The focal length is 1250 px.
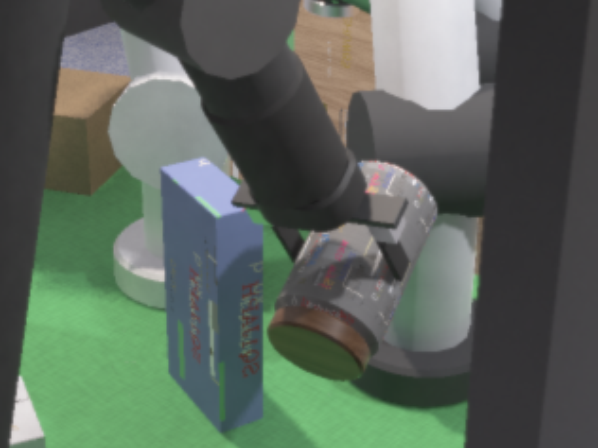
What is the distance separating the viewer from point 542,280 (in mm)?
275

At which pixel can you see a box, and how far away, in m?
[212, 293], 0.897 m

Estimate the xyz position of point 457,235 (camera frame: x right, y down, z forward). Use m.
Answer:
(0.119, 0.008, 0.940)

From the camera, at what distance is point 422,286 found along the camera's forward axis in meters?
0.956

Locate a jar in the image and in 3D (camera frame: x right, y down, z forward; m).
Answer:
(349,286), at (0.031, 0.038, 0.770)

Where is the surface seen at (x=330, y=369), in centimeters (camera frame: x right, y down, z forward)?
(2.0, 9.1, 79.4)

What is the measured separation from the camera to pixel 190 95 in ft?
3.301

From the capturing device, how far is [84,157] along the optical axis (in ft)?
4.154

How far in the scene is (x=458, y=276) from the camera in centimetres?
96.0

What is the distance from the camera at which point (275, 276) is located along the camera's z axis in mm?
1150

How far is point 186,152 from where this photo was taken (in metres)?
1.031

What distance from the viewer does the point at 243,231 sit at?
878mm
